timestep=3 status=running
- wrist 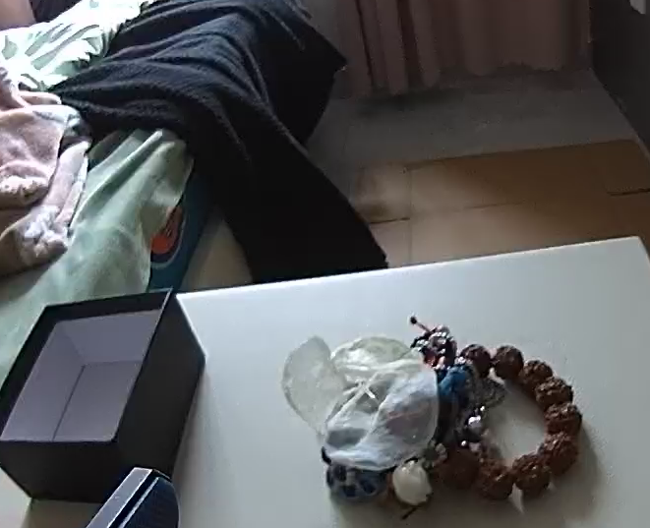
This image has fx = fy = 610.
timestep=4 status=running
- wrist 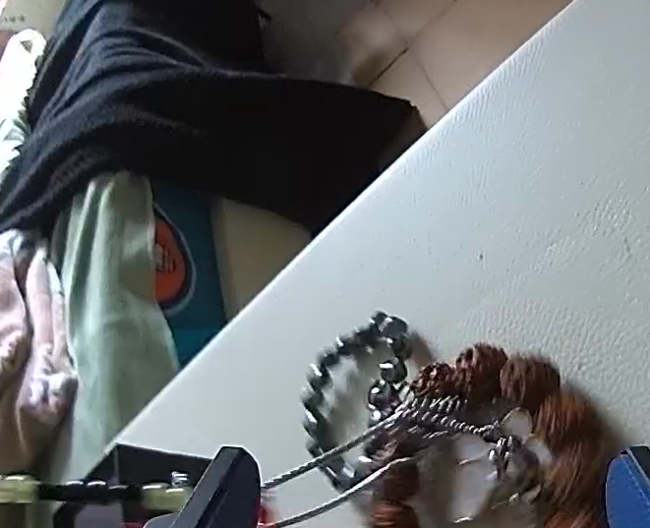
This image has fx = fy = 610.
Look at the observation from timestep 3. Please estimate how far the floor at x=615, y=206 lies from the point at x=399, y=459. about 101.9 cm
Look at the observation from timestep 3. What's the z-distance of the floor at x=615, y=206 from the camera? about 109.6 cm
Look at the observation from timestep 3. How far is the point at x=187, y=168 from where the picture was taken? about 77.8 cm
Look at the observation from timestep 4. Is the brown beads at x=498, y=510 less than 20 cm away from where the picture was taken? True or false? true
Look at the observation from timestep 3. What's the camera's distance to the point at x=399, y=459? about 25.3 cm
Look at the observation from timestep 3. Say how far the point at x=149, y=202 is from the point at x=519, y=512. about 54.2 cm
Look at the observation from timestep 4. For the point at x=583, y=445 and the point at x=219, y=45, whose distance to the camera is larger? the point at x=219, y=45
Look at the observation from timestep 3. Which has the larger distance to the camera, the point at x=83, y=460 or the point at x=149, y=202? the point at x=149, y=202
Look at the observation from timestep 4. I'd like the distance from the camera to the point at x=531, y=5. about 83.0 cm
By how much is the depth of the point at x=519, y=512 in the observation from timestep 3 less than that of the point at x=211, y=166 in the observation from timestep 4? 48.8 cm
